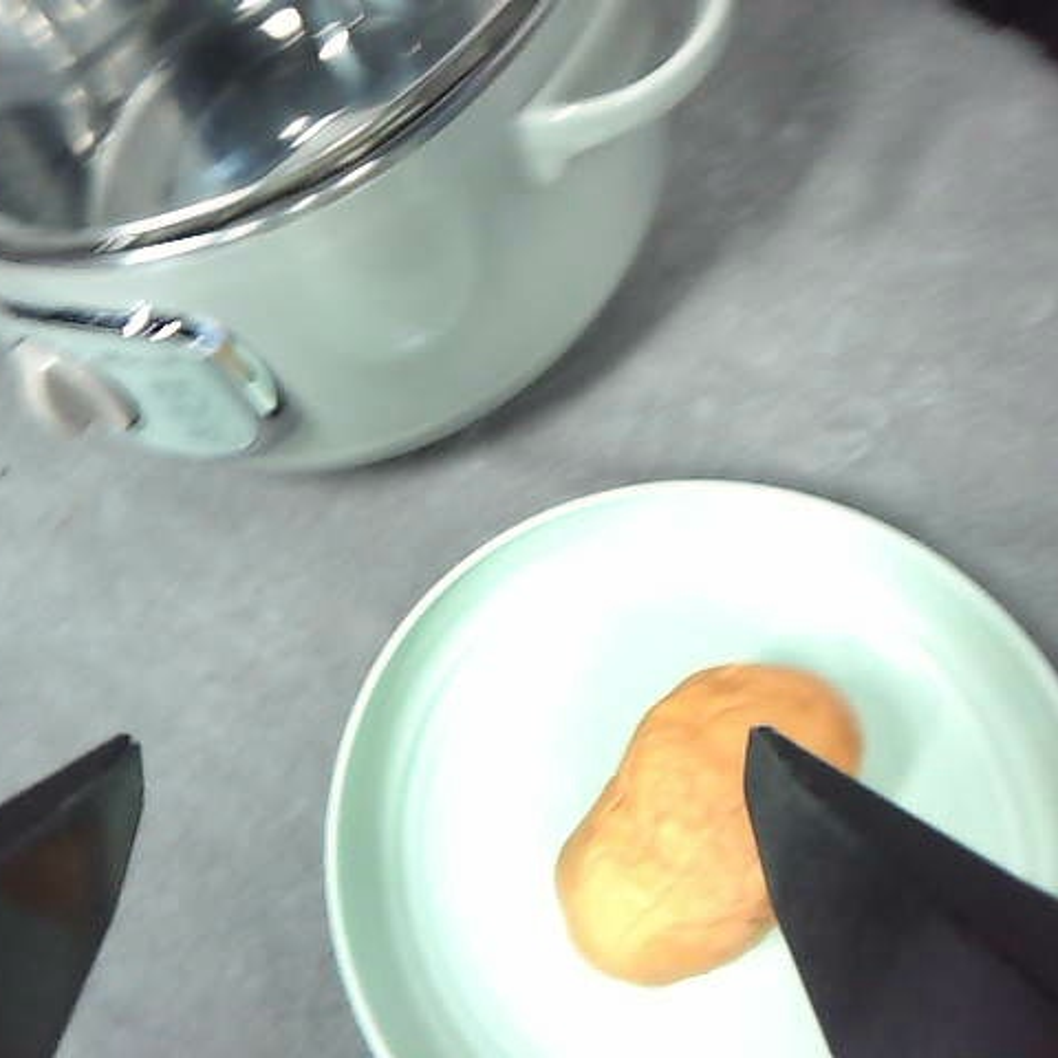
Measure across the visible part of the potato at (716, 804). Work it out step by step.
Real size ≈ 8.6 cm
Opposite edges: (612, 974), (800, 670)
Size in the image = √((800 − 612)² + (974 − 670)²) = 357 px
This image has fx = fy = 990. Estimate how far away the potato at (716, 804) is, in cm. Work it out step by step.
Depth = focal length × real size / size in the image = 990 × 8.6 / 357 = 23.8 cm
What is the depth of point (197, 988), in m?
0.308
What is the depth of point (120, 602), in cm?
37.2
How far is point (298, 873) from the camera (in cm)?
31.3
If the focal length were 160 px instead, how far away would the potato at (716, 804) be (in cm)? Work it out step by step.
Depth = focal length × real size / size in the image = 160 × 8.6 / 357 = 3.9 cm
